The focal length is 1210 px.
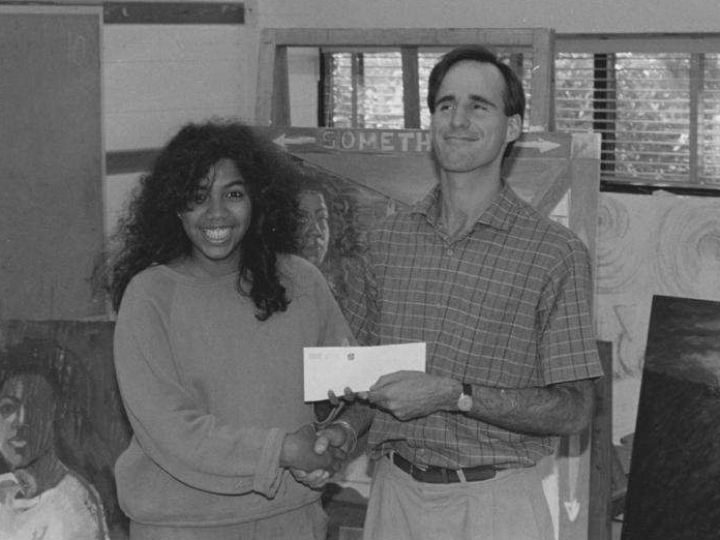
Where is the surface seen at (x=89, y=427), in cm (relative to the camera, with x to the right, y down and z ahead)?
(-81, 47, 363)

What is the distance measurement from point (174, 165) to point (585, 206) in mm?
1748

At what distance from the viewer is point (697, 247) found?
4.62m

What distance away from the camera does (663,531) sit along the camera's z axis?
3500 millimetres

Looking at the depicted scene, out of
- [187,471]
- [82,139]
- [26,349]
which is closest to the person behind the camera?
[187,471]

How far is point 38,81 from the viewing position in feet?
14.1

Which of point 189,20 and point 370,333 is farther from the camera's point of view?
point 189,20

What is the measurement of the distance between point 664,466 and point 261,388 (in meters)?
1.67

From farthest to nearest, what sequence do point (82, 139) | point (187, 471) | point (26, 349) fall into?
point (82, 139) → point (26, 349) → point (187, 471)

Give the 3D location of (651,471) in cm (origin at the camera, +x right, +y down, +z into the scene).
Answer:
(86, 59, 356)

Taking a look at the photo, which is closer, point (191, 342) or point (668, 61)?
point (191, 342)

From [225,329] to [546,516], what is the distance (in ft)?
2.43

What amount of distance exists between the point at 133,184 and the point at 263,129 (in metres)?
0.68

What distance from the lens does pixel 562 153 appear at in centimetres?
380

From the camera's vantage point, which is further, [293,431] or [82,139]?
[82,139]

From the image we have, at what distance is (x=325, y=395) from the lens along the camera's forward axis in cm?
230

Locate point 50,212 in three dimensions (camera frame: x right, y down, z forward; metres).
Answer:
(-1.11, -0.21, 4.36)

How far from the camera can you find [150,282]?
2316 millimetres

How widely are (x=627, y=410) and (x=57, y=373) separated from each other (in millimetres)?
2289

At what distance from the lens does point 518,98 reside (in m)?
2.48

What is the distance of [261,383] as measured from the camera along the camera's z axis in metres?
2.31

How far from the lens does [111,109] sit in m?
4.62

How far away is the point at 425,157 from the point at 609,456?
115 cm
